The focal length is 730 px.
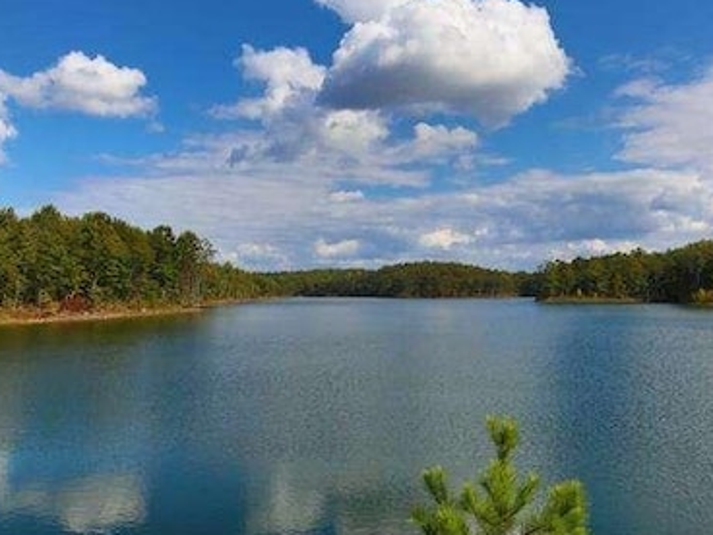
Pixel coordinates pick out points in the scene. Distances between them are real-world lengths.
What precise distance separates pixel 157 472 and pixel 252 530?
5.84 m

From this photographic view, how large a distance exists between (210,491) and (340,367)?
27276 millimetres

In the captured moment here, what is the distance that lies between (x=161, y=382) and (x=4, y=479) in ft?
61.2

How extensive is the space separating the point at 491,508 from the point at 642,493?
13.0 meters

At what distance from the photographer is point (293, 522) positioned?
51.4 feet

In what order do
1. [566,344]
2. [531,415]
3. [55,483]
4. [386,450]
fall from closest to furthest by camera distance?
1. [55,483]
2. [386,450]
3. [531,415]
4. [566,344]

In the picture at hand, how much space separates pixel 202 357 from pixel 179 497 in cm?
3360

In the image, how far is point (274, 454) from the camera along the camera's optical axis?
22.0 metres

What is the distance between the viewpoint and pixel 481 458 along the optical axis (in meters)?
21.2

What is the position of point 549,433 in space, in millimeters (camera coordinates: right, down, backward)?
(6476, 5611, -24279)

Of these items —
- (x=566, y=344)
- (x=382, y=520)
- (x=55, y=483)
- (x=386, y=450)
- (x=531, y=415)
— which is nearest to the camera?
(x=382, y=520)

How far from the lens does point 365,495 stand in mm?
17515

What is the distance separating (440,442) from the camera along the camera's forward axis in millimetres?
23193

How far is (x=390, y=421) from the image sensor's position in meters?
27.0

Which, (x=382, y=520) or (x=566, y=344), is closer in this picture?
(x=382, y=520)

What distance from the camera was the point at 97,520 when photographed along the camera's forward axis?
1581 cm

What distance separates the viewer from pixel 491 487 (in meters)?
6.60

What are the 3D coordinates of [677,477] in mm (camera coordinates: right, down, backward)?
(8424, 5559, -18972)

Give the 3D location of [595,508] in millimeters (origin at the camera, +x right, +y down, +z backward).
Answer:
(5481, 5554, -16476)

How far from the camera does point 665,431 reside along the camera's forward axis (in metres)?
24.7

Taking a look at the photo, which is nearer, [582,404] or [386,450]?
[386,450]

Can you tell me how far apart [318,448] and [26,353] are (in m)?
35.1

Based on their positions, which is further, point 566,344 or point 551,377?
point 566,344
